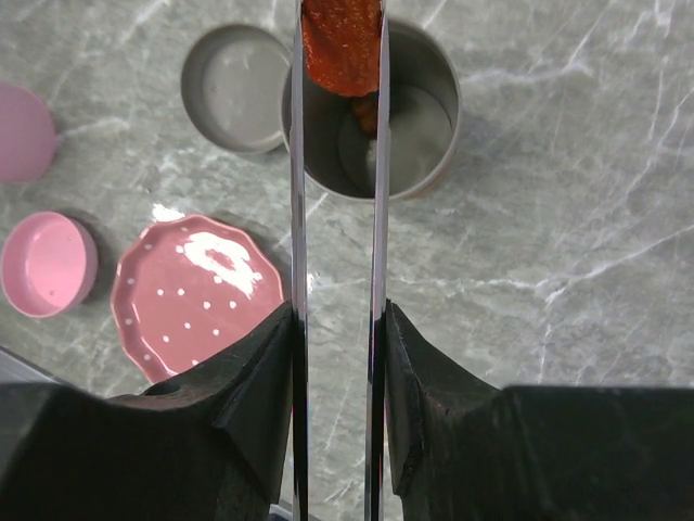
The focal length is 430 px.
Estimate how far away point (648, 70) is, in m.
0.34
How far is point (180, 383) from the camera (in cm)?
7.8
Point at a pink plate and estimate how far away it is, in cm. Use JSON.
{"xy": [196, 284], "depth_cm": 43.8}
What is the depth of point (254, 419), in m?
0.08
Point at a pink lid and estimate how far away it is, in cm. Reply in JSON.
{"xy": [27, 129], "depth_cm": 42.6}
